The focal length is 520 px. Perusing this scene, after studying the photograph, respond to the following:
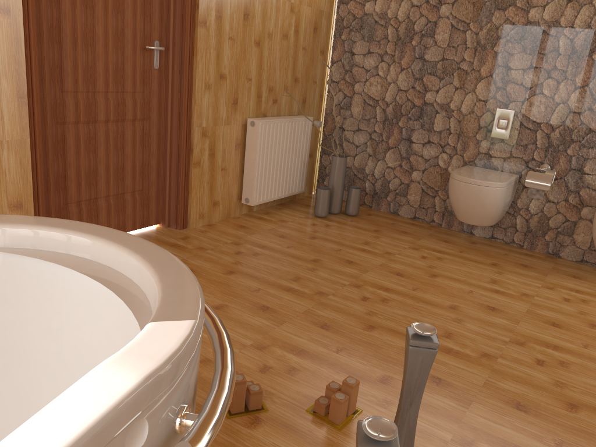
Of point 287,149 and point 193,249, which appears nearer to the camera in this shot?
point 193,249

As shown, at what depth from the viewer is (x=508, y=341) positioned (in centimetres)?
233

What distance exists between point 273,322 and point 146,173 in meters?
1.39

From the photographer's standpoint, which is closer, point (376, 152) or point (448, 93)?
point (448, 93)

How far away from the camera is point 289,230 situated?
3520 mm

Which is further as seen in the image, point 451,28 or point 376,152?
point 376,152

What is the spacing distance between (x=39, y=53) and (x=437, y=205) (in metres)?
2.81

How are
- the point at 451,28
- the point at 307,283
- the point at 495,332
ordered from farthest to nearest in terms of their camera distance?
1. the point at 451,28
2. the point at 307,283
3. the point at 495,332

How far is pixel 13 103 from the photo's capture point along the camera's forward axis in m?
2.22

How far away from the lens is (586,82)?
10.6 ft

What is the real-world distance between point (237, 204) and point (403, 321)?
1685mm

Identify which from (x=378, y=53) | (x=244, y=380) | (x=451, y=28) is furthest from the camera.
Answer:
(x=378, y=53)

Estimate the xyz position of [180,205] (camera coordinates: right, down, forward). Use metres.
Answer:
(-0.74, -0.11, 3.26)

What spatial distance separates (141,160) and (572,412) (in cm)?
251

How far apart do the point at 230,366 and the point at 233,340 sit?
3.94 ft

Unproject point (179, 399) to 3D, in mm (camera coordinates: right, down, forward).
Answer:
(-183, 272, 798)

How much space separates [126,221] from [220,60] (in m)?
1.14

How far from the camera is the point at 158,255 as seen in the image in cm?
110

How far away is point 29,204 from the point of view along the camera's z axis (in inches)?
94.3

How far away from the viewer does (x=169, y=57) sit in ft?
9.85

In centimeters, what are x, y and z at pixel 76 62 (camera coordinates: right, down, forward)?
(-111, -80, 258)

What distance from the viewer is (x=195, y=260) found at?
287 cm

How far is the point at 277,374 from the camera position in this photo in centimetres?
192
